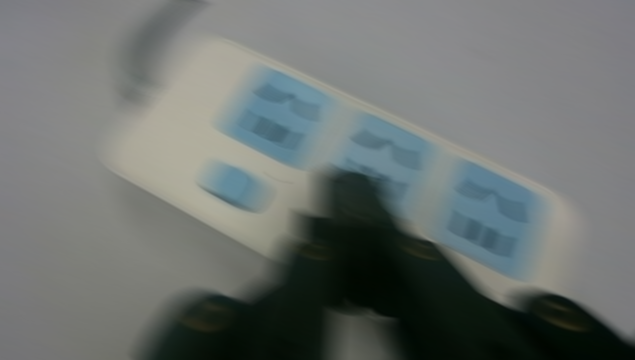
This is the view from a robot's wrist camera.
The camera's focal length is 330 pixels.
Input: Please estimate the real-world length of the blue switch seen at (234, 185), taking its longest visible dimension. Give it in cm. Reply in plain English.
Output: 1.9 cm.
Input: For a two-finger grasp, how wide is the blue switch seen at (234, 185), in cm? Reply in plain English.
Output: About 1.2 cm across.
